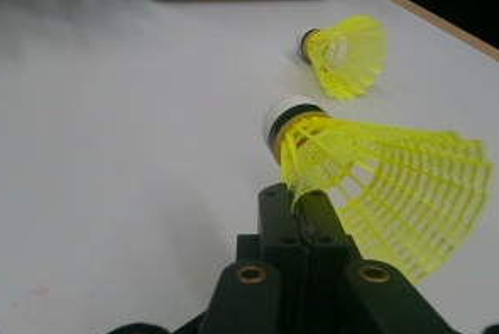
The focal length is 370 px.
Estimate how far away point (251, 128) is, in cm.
25.8
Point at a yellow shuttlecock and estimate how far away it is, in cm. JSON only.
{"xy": [342, 50], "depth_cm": 31.6}
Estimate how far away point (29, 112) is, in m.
0.233
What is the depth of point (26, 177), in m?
0.197
